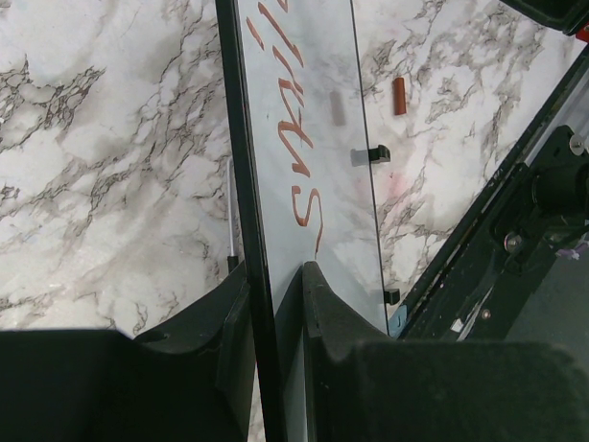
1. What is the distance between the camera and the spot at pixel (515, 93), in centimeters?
48.9 centimeters from the camera.
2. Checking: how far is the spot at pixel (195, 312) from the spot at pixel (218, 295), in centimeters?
approx 1.1 centimeters
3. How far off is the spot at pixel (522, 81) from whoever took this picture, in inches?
Roughly 19.4 inches from the viewpoint.
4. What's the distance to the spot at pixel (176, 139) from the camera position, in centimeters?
Its depth is about 34.2 centimeters.
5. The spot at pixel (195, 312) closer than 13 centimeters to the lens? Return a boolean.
true
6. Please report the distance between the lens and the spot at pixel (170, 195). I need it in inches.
Maybe 13.4 inches.
